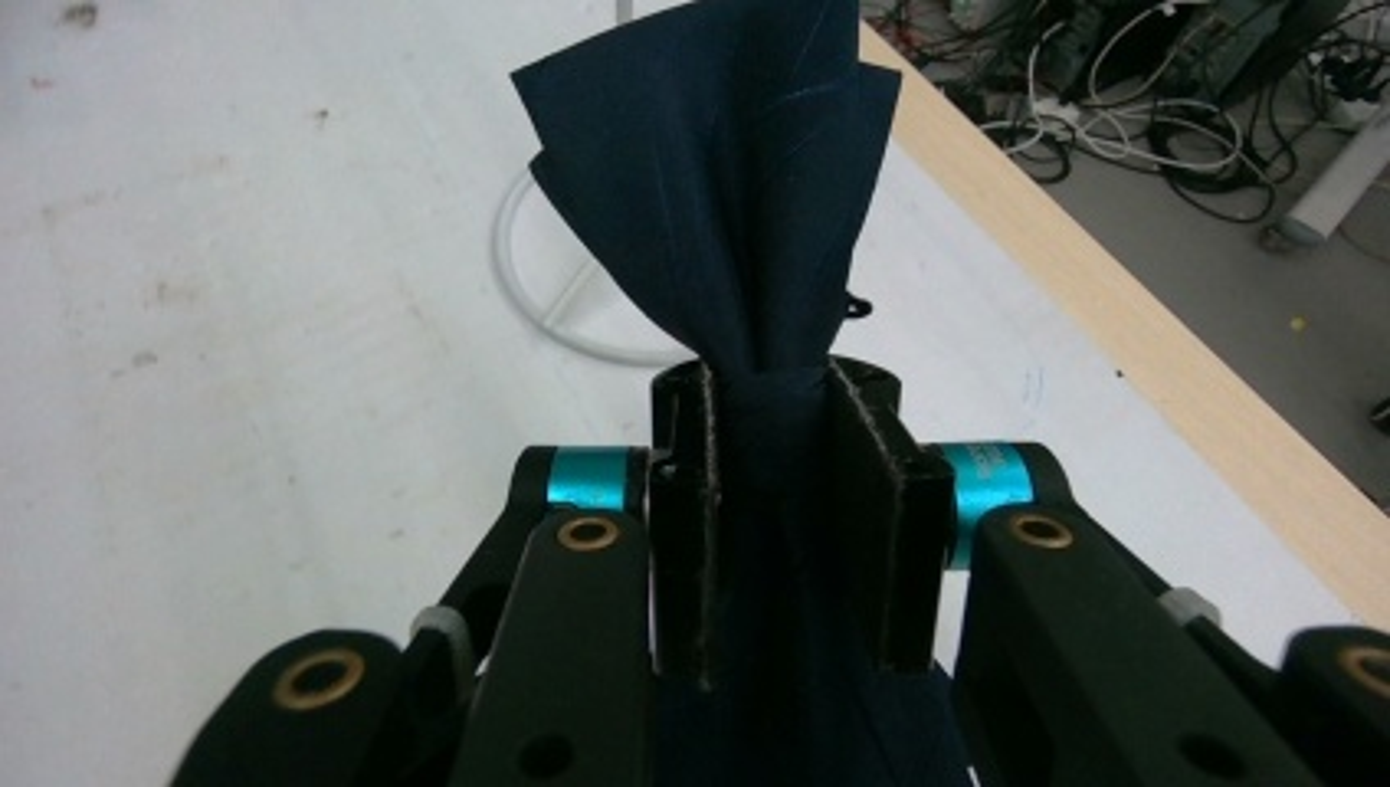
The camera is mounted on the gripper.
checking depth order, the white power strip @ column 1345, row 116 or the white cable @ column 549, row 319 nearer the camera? white cable
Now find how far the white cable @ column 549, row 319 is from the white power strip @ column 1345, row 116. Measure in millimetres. 1803
